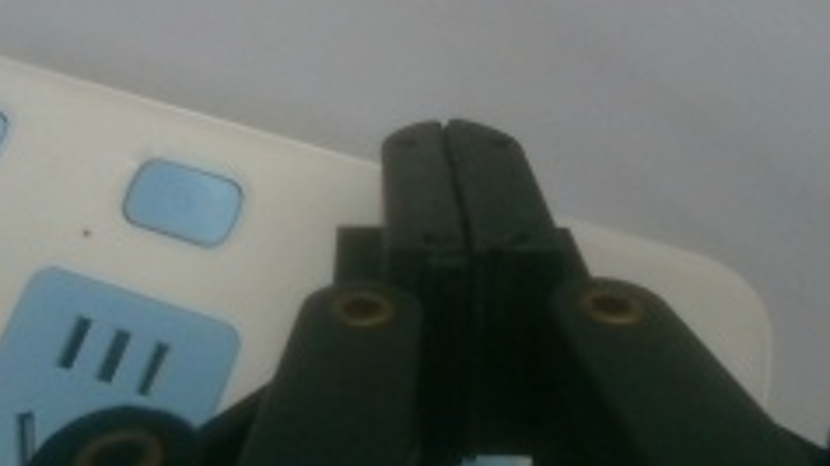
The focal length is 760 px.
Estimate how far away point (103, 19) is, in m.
0.169
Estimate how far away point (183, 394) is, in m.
0.109
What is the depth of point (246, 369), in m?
0.110
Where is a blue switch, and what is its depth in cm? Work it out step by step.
Position in the image: (183, 197)
Endpoints: (130, 184), (236, 219)
Span in the image = sqrt((236 - 130)^2 + (219 - 184)^2) = 112 px
Real span: about 1.8 cm
Distance = focal length * real span / span in the image = 760 * 1.8 / 112 = 12.2 cm
